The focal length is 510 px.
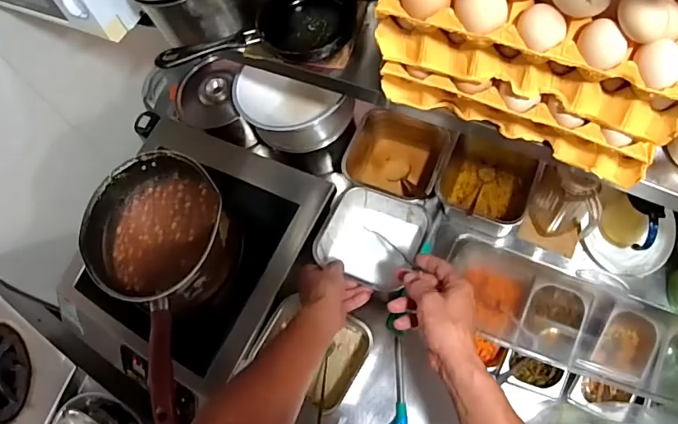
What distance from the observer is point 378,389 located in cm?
78.1

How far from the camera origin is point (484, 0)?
0.367 meters

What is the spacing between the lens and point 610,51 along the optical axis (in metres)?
0.337

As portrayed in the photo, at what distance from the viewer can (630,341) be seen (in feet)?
2.362

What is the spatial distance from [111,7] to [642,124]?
654 mm

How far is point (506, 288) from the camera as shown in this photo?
75.6cm

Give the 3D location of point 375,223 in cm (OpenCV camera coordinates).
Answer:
(5.8, 1.8, 80.8)

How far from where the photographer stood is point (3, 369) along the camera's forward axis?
2.919ft

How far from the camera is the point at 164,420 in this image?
1.822 feet

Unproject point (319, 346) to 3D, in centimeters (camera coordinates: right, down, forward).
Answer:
(-2.2, 16.2, 59.2)

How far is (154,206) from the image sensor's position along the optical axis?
0.784 meters

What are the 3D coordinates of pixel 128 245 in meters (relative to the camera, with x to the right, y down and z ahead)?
(-0.336, 0.060, 0.761)

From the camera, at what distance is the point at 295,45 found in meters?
0.580
